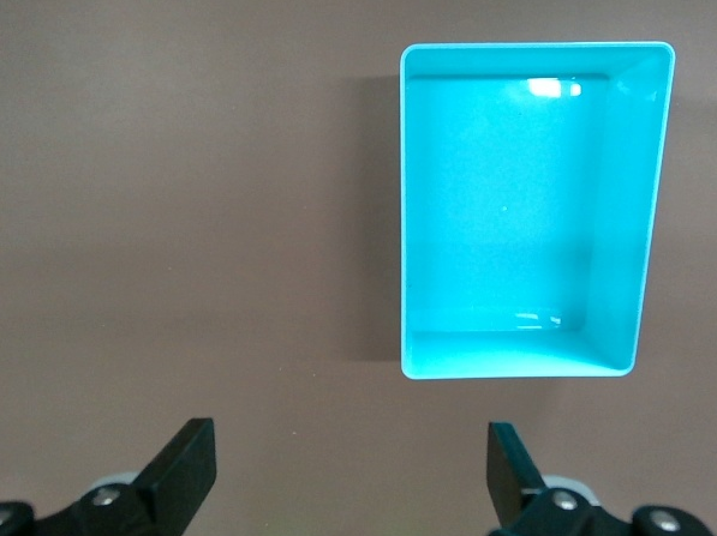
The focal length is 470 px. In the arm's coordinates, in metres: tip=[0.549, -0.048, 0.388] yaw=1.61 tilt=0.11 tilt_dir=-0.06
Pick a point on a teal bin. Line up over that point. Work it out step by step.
Teal bin: at (533, 140)
Where the gripper would land: (376, 240)
Gap right in the picture ≈ 0.179 m
Gap up in the picture ≈ 0.112 m
Picture right, in the arm's axes = (cos(yaw), sin(yaw)) = (cos(1.61), sin(1.61)) = (-0.039, 0.999)
Picture up, in the arm's axes = (-sin(yaw), cos(yaw)) = (-0.999, -0.039)
Move = gap right · picture right + gap up · picture up = 0.179 · (-0.039, 0.999) + 0.112 · (-0.999, -0.039) = (-0.119, 0.174) m
New position = tip + move = (0.549, -0.048) + (-0.119, 0.174) = (0.430, 0.126) m
Length of the move = √((-0.119)² + 0.174²) = 0.211 m
Lined up before moving (within 0.02 m)? 0.211 ≥ 0.02, so no
